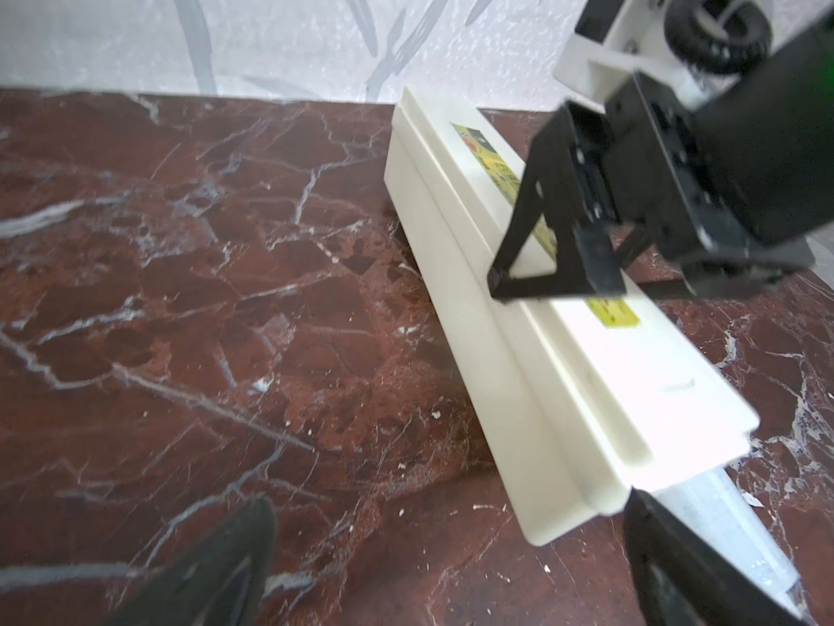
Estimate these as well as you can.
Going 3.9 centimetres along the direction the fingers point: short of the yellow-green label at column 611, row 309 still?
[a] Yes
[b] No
[a]
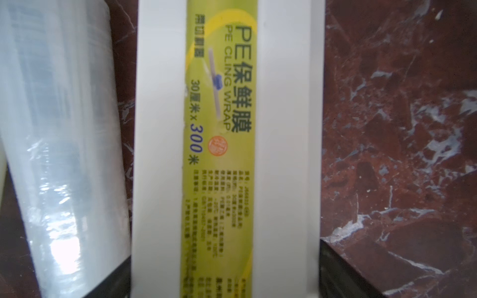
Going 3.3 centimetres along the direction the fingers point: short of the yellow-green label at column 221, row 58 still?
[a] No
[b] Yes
[a]
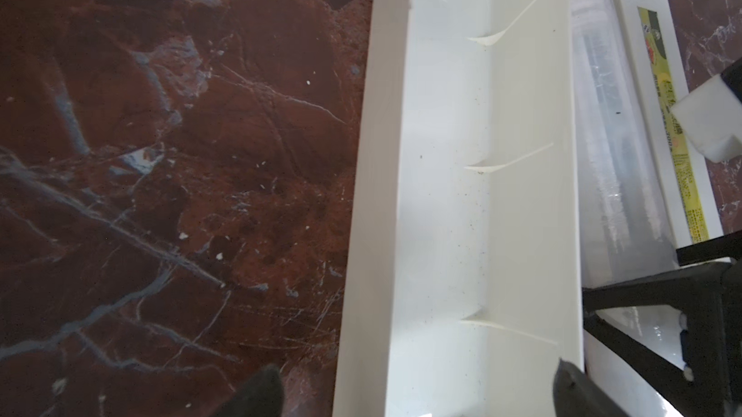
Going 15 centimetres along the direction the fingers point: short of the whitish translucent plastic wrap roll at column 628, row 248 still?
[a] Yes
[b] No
[b]
